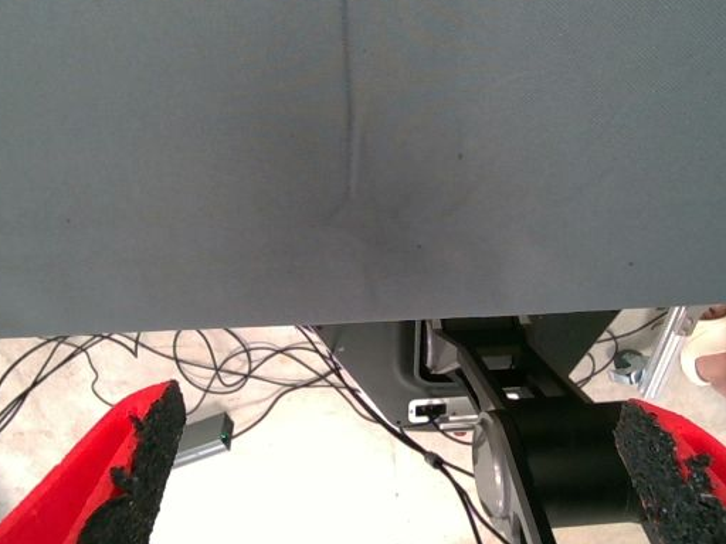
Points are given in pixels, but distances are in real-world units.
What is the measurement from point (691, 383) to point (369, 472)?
0.80 meters

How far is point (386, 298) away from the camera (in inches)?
10.43

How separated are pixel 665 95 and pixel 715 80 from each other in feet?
0.07

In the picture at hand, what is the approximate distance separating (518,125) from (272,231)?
0.11 meters

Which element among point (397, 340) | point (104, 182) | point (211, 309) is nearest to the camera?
point (104, 182)

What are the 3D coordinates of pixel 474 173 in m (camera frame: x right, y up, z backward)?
(0.048, 0.042, -0.239)

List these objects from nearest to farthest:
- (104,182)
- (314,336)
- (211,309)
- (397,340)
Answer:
(104,182), (211,309), (397,340), (314,336)

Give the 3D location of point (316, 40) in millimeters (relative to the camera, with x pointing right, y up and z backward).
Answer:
(-17, 87, -208)

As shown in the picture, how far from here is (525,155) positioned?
0.24 meters

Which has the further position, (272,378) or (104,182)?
(272,378)

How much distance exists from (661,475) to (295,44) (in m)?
0.18

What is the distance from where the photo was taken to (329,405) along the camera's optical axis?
52.03 inches

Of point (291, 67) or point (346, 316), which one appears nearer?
point (291, 67)

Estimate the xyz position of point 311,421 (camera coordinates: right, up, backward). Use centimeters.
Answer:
(-12.7, -36.6, -134.4)

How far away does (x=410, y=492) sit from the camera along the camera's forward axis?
1.49m

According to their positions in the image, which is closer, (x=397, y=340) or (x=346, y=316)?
(x=346, y=316)

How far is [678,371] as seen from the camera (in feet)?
4.11

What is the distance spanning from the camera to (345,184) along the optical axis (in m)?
0.24

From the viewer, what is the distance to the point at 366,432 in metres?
1.37

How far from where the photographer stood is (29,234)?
235mm

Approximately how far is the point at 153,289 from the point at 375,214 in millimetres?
107

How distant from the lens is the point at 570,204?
0.25m

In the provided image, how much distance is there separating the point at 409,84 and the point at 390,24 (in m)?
0.02
